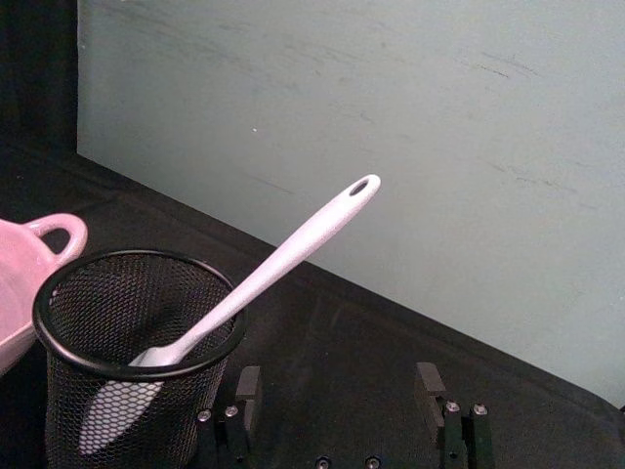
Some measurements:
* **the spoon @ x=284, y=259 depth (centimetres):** 18.1
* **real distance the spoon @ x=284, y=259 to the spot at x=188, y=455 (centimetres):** 11.8
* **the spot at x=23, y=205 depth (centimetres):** 38.2
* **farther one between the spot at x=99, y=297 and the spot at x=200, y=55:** spot at x=200, y=55
